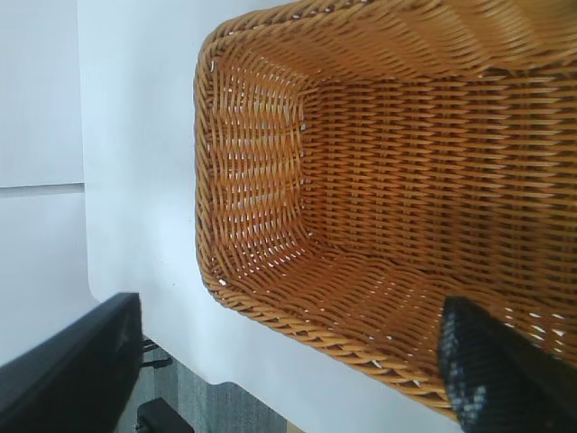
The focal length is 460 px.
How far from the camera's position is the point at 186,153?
1.593 ft

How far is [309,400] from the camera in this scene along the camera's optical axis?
0.38 meters

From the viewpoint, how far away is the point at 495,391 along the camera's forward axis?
0.09 meters

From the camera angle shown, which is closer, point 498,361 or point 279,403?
point 498,361

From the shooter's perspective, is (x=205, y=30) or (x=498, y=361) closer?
(x=498, y=361)

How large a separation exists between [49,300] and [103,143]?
32.8 centimetres

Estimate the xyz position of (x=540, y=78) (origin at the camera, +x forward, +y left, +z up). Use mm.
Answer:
(232, -124, 64)

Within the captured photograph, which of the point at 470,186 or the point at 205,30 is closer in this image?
the point at 470,186

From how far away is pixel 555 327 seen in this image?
224 mm

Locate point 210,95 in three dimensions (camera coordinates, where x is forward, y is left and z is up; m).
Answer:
(0.311, 0.054, 0.075)

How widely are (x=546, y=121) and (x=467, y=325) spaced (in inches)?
6.59

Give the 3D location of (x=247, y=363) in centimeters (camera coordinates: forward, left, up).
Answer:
(43.6, 4.1, -14.9)

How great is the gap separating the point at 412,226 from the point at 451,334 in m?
0.18

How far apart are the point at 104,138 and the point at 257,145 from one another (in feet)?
1.24

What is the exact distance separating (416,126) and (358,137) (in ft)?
0.14

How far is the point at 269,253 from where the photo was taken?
0.34 meters

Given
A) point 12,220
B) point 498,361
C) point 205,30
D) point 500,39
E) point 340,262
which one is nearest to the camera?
point 498,361

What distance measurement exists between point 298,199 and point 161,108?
0.24 meters

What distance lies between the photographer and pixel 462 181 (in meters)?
0.26

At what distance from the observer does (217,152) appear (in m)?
0.32

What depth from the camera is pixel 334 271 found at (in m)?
0.31

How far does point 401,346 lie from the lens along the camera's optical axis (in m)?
0.23

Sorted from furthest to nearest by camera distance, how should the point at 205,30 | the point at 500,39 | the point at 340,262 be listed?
the point at 205,30 → the point at 340,262 → the point at 500,39
